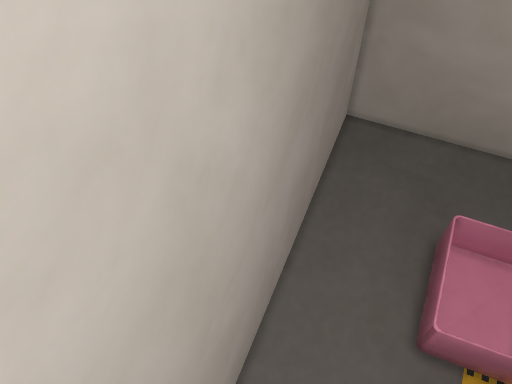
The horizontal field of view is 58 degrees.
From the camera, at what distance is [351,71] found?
205.8cm

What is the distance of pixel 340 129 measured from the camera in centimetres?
237.0

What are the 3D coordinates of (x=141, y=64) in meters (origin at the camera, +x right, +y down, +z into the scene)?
(-0.110, -0.122, 0.442)

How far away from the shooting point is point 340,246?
6.485 feet

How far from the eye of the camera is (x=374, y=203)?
210.2 centimetres

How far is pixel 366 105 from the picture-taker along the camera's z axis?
91.85 inches

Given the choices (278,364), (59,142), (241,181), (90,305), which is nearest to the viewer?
(59,142)

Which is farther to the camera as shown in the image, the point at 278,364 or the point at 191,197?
the point at 278,364

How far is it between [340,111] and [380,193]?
1.386 feet

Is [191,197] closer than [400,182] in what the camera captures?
Yes

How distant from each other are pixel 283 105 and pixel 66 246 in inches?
27.87

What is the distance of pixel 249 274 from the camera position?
4.184 ft

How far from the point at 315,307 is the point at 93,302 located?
1.426 m

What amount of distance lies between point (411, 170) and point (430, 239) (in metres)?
0.378

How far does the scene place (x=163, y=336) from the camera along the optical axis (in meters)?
0.750

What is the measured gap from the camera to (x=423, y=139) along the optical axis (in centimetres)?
232.3

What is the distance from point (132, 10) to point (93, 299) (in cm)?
29.7

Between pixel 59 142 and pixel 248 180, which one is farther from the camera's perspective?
pixel 248 180

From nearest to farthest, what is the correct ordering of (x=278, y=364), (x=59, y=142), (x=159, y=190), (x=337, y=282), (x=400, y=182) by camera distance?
(x=59, y=142), (x=159, y=190), (x=278, y=364), (x=337, y=282), (x=400, y=182)

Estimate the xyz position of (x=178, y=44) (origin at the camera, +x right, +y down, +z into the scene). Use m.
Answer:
(-0.084, -0.160, 0.498)

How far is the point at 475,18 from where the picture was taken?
178.9cm

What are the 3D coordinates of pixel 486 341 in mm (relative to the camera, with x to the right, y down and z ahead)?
(861, 558, 1721)

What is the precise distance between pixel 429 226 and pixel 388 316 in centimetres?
47.6
